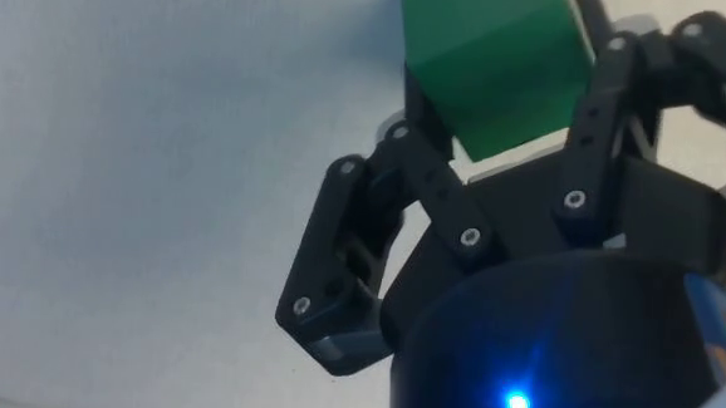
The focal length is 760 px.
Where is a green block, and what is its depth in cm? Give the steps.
Pixel: (495, 50)
Opposite edges: (415, 76), (571, 11)
Apparent size = √((571 − 415)² + (76 − 11)²) = 169 px
Physical size ≈ 4.9 cm
Distance = focal length × physical size ÷ apparent size = 760 × 4.9 ÷ 169 = 22.0 cm
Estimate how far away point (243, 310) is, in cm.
39.6
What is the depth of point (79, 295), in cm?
38.1
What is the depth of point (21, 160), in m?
0.314
